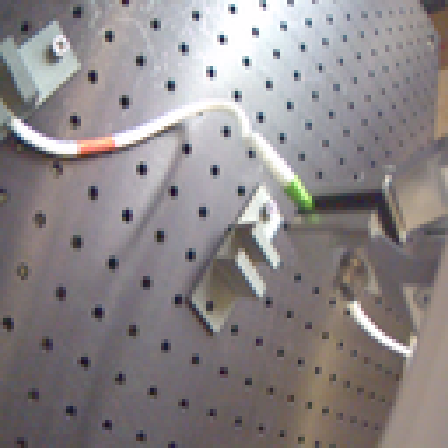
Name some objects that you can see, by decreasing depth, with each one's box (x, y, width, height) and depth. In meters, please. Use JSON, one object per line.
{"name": "grey metal bracket", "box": [192, 186, 92, 146], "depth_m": 0.248}
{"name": "grey metal bracket", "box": [0, 21, 80, 119], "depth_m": 0.188}

